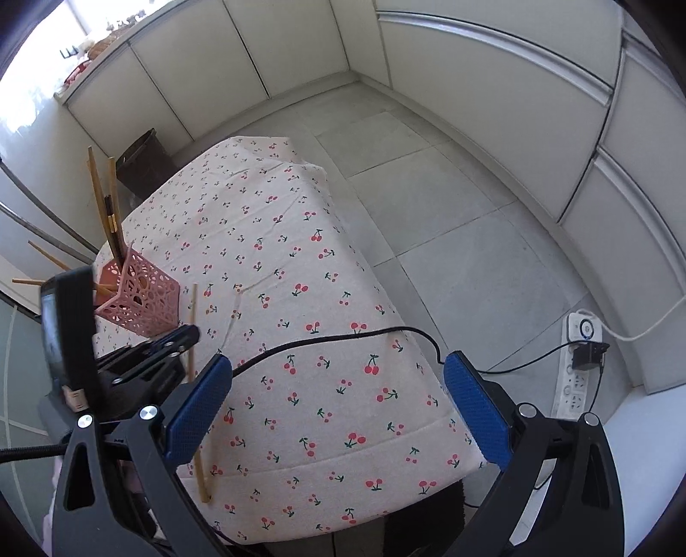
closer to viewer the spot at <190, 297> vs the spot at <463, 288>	The spot at <190, 297>
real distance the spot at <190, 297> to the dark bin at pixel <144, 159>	84.4 centimeters
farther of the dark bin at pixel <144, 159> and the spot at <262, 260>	The dark bin at pixel <144, 159>
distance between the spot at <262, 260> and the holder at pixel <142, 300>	15.7 centimeters
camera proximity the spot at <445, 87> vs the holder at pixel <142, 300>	The holder at pixel <142, 300>
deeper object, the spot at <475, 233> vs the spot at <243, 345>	The spot at <475, 233>
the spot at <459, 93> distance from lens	48.2 centimeters
